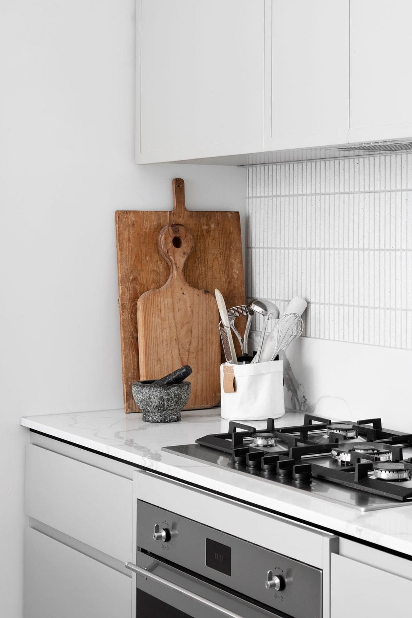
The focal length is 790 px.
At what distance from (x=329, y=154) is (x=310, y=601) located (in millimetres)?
1109

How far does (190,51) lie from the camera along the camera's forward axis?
6.89ft

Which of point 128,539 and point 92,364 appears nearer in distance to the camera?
point 128,539

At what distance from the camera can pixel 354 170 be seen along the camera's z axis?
2.07 m

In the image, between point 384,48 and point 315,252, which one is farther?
point 315,252

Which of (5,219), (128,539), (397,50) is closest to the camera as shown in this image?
(397,50)

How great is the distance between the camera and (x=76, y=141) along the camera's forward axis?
2.23 metres

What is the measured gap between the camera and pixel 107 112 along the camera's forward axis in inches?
90.1

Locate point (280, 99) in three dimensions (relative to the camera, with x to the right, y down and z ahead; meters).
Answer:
(0.17, -0.48, 1.80)

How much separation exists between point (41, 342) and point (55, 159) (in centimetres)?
51

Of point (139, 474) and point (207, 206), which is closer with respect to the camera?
point (139, 474)

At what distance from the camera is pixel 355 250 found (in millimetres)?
2078

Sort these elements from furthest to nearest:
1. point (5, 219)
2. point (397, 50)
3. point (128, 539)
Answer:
1. point (5, 219)
2. point (128, 539)
3. point (397, 50)

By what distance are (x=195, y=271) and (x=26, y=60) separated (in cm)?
76

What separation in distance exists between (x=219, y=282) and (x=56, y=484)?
78cm

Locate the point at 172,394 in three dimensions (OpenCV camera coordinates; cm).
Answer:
(-9, 23, 210)

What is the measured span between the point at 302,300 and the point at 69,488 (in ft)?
2.66

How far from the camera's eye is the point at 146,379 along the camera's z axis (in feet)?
7.37

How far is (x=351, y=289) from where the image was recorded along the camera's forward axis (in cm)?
210

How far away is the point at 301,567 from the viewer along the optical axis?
135cm

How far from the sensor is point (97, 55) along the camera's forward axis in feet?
7.41

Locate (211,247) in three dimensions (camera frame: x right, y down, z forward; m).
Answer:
(0.02, -0.19, 2.41)

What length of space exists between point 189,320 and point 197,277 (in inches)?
5.8
